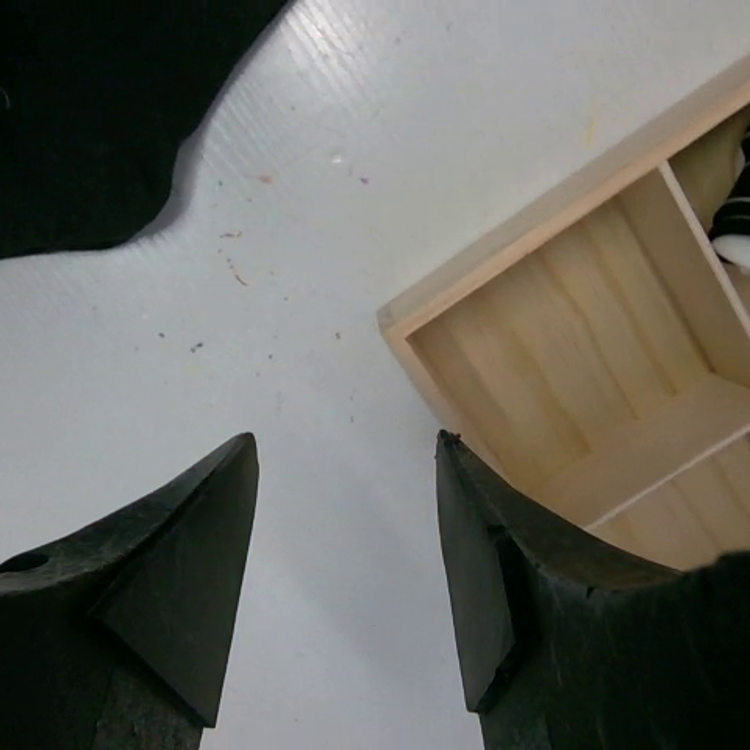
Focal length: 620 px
The sideways correction needed to align the end effector with the dark sock fabric at x=80, y=94 is 11.0 cm left.
The separation between the fingertips and the wooden tray at x=657, y=391 measures 19.1 cm.
The fingertips would draw level with the dark sock fabric at x=80, y=94 after a forward move of 15.9 cm.
